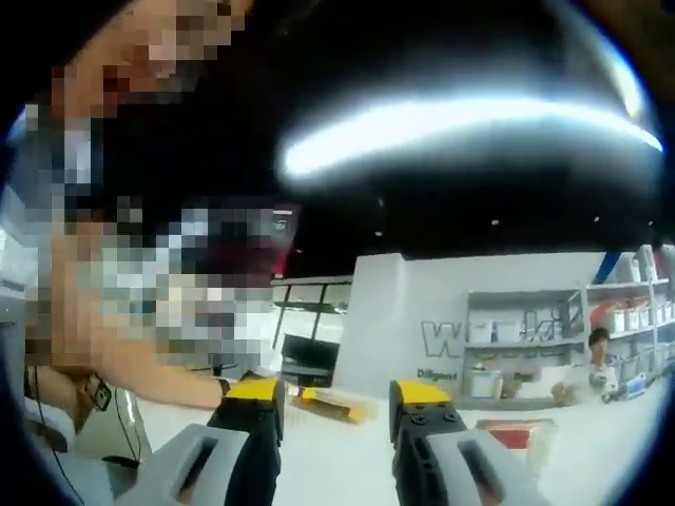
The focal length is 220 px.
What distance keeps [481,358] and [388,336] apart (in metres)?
1.358

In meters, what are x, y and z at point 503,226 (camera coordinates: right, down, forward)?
(2.221, -0.680, 2.317)

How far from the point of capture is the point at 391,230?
312.9 centimetres

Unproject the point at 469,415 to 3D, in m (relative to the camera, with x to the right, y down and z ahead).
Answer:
(0.555, 0.586, 0.676)

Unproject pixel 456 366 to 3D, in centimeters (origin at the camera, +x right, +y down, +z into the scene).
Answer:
(152.4, 115.5, 240.9)

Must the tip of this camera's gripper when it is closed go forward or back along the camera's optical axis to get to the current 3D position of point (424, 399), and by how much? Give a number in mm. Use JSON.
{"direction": "back", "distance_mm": 43}

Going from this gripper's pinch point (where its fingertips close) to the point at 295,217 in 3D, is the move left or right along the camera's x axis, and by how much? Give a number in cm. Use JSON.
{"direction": "left", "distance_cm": 18.4}

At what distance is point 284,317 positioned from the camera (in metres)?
4.479

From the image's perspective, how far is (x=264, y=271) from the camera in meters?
0.790

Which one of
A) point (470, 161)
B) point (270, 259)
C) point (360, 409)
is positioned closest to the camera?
point (360, 409)

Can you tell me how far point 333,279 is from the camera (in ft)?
14.569

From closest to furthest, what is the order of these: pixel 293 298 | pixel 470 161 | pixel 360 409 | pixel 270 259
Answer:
pixel 360 409, pixel 270 259, pixel 470 161, pixel 293 298

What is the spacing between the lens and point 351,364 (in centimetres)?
308.2

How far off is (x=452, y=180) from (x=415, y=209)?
2.208ft

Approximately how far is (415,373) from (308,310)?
2.389 m

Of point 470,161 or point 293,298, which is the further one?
point 293,298

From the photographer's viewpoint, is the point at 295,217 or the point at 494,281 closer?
the point at 295,217

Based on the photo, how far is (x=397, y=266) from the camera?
3343 millimetres

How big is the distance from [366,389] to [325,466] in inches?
115.65

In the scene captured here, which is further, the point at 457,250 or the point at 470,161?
the point at 457,250

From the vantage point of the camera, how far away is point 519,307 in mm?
2182

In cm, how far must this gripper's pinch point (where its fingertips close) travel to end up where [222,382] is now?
41.1

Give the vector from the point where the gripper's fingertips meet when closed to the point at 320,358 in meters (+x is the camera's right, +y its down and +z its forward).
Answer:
(-0.290, 1.241, 3.206)

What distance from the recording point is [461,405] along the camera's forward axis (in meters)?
1.796

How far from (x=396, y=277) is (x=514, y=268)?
1.866 m

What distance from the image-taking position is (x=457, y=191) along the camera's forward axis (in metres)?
2.211

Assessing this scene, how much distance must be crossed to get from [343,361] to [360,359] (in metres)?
0.257
